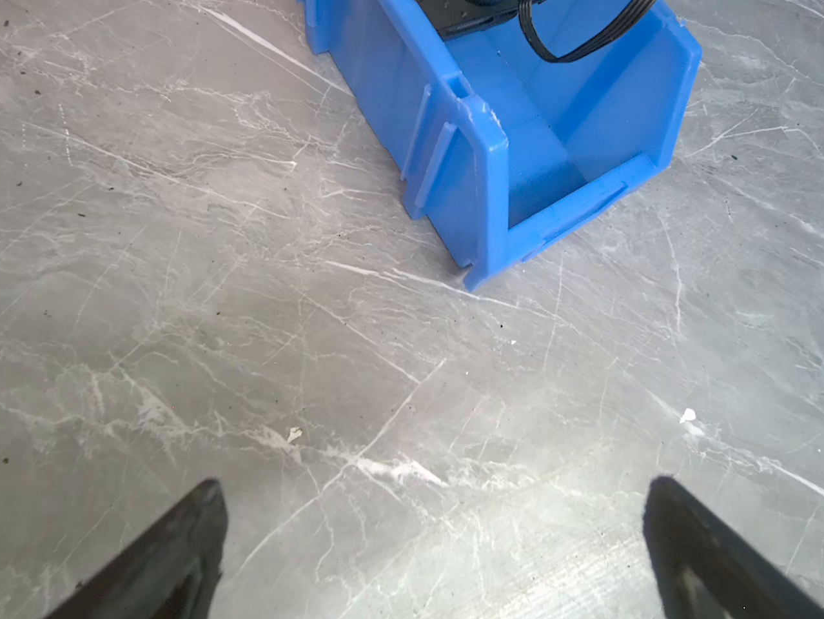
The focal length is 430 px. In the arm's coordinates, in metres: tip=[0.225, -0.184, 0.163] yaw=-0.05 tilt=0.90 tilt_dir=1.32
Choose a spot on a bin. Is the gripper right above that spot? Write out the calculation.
Bin: at (521, 141)
Going straight down, the gripper lands at: (364, 477)
Error right in the picture ≈ 0.103 m
Error up in the picture ≈ 0.214 m
Picture right, in the arm's axes = (cos(yaw), sin(yaw)) = (cos(-0.05), sin(-0.05)) = (0.999, -0.050)
Picture up, in the arm's axes = (-sin(yaw), cos(yaw)) = (0.050, 0.999)
Move = error right × picture right + error up × picture up = 0.103 × (0.999, -0.050) + 0.214 × (0.050, 0.999) = (0.114, 0.209) m
Goal = tip + move = (0.225, -0.184) + (0.114, 0.209) = (0.339, 0.025) m
Distance to move = √(0.114² + 0.209²) = 0.238 m
Lined up (within 0.02 m)? 0.238 ≥ 0.02, so no
